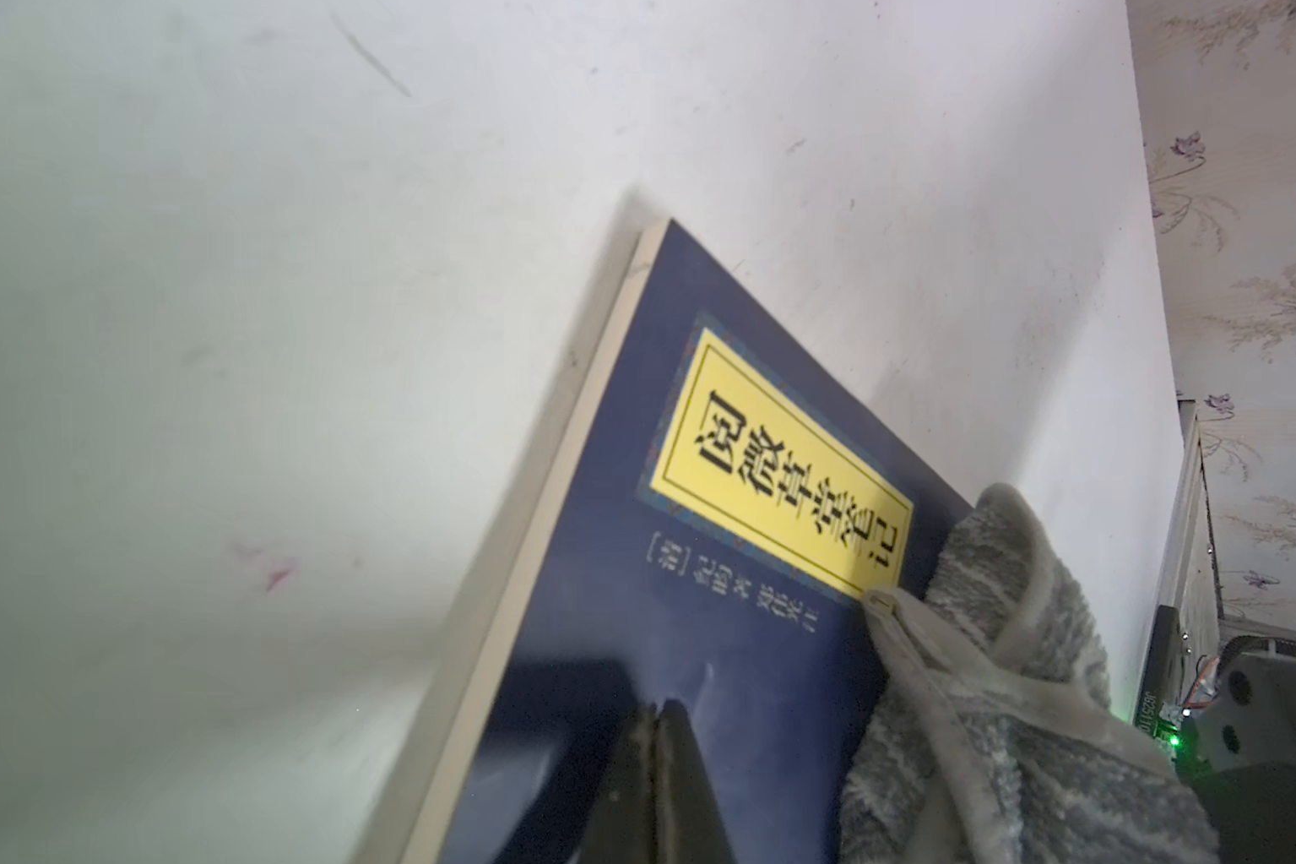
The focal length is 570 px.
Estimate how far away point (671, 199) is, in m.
0.11
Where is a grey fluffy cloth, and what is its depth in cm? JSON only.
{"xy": [1017, 806], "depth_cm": 12.5}
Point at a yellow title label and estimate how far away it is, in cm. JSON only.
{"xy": [753, 465], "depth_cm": 11.5}
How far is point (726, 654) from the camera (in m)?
0.11
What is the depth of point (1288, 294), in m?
0.47
